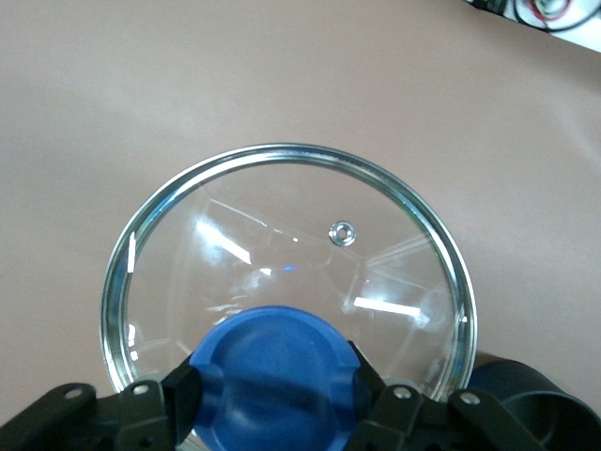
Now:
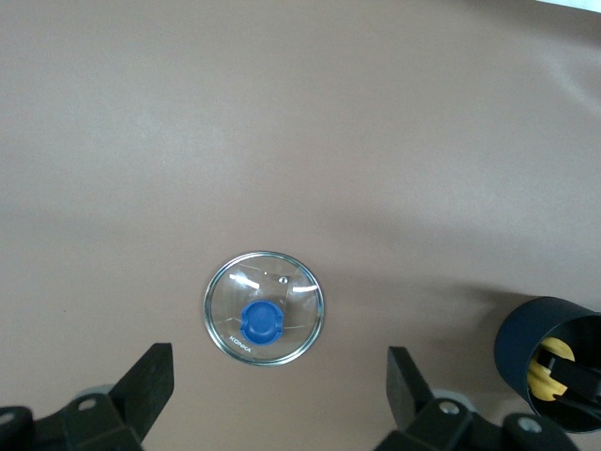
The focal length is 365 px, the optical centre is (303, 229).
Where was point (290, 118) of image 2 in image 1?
[266, 118]
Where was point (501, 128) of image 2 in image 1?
[495, 168]
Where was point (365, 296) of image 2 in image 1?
hidden
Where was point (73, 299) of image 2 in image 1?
[10, 265]
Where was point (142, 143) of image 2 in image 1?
[107, 116]
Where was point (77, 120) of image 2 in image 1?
[44, 81]
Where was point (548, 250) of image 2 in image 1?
[525, 310]
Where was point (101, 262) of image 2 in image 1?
[45, 232]
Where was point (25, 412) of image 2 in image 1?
on the gripper
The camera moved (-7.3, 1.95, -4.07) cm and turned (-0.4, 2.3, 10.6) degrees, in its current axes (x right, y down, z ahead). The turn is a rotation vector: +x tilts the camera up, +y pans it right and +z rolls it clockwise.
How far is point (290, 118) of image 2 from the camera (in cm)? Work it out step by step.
Match in image 1: (266, 118)
Lens distortion: small
Corrected for the turn = (266, 118) rotated by (0.4, -2.3, -10.6) degrees = (231, 125)
Disparity in x = 231 − 290 = -59 px
Pixels from centre = 231 − 303 = -72 px
Depth = (focal length × move right − pixels from centre × move ahead) ÷ disparity = (365 × (-7.3) − (-72) × (-4.07)) ÷ (-59) = (-2664.5 − 293.04) ÷ (-59) = -2957.54 ÷ (-59) = 50.1 cm
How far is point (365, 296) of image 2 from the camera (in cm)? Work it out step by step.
Match in image 1: hidden, so can't triangulate
Estimated depth ≈ 53.5 cm
